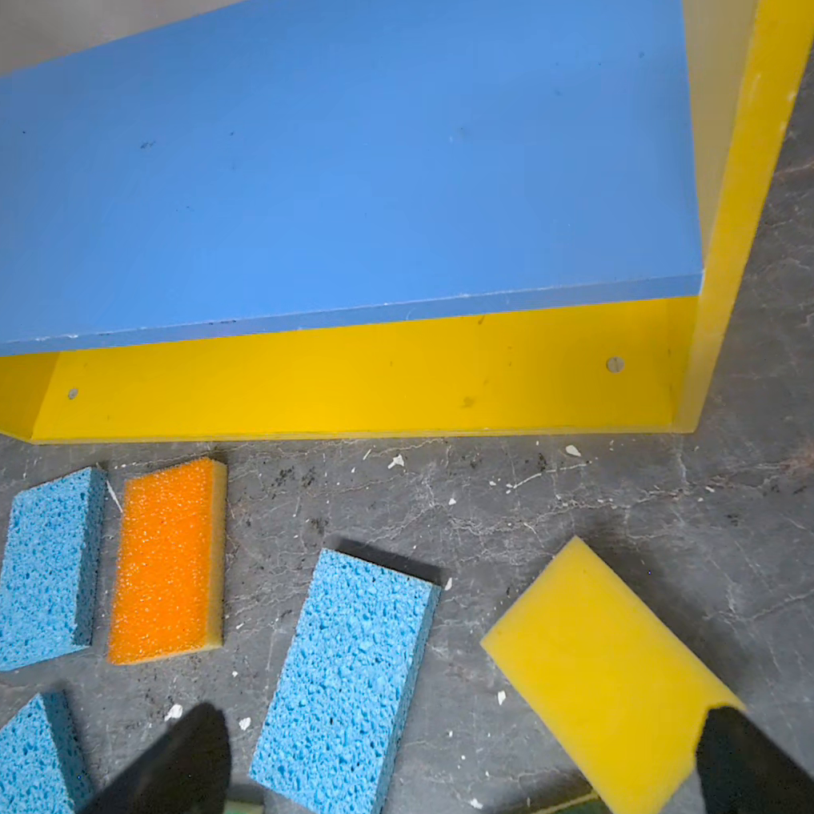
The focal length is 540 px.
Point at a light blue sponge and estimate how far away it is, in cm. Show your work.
Location: (345, 690)
Endpoints: (284, 667), (411, 703)
Apparent span = sqrt((411 - 284)**2 + (703 - 667)**2) = 132 px
Actual span ~ 7.7 cm
Distance from the camera = focal length * actual span / apparent span = 540 * 7.7 / 132 = 31.5 cm
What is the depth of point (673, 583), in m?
0.28
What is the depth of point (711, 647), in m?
0.26
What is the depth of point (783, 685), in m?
0.25
